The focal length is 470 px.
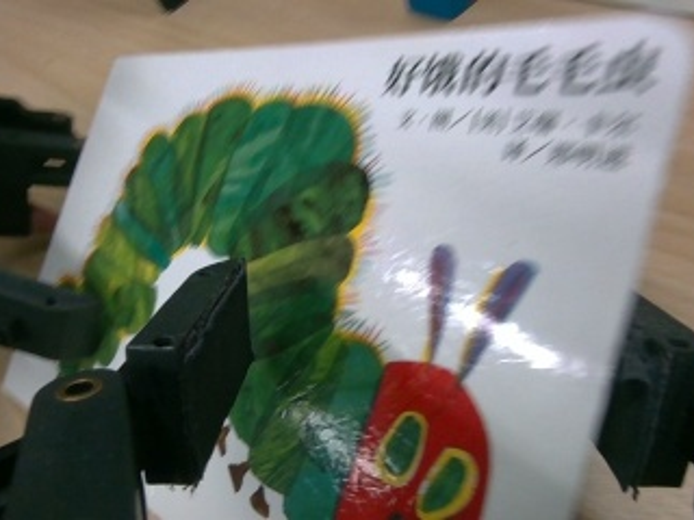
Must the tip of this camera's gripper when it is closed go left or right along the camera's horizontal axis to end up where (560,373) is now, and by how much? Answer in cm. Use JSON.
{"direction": "right", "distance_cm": 2.2}

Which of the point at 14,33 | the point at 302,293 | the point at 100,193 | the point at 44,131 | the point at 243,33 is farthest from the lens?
the point at 14,33

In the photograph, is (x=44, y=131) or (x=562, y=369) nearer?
(x=562, y=369)

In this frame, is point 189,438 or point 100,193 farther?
point 100,193

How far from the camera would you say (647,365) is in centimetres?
6.6

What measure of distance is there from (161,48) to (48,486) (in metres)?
0.295

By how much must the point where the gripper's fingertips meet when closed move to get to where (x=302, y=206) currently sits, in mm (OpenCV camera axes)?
(-21, -22, 7)

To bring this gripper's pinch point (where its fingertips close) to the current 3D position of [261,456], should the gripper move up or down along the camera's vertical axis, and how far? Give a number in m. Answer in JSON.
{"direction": "down", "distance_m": 0.037}

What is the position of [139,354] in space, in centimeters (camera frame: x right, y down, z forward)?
(-2.9, 1.3, 6.7)

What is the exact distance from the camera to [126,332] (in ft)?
0.461

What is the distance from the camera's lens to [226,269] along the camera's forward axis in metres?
0.089

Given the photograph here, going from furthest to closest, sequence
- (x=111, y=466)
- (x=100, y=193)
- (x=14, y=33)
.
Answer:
(x=14, y=33) > (x=100, y=193) > (x=111, y=466)

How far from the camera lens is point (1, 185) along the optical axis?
18.2cm

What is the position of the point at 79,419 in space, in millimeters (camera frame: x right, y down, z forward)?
(-34, 20, 60)

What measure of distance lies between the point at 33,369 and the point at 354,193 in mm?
138

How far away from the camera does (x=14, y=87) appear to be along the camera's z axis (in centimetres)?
31.8

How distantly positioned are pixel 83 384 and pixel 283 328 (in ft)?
0.163

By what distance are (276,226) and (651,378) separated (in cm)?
8.7

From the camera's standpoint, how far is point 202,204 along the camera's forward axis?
0.134 meters

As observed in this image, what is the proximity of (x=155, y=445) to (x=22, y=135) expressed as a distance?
170mm

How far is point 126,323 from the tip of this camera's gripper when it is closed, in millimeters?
82

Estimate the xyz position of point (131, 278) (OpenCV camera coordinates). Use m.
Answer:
(-0.066, 0.006, 0.144)

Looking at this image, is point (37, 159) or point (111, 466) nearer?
point (111, 466)

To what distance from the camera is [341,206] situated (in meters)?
0.114

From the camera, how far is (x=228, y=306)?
8.2cm

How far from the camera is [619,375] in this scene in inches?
2.77
